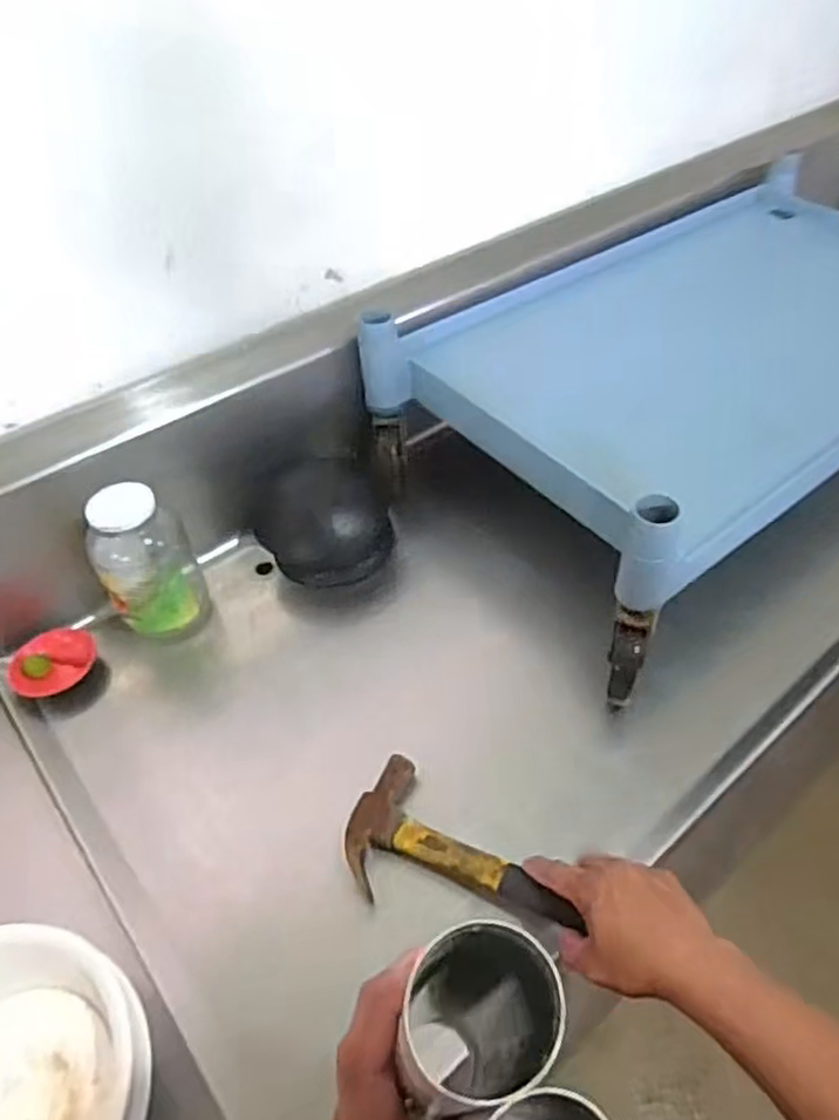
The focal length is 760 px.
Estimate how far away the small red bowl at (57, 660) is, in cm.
83.2
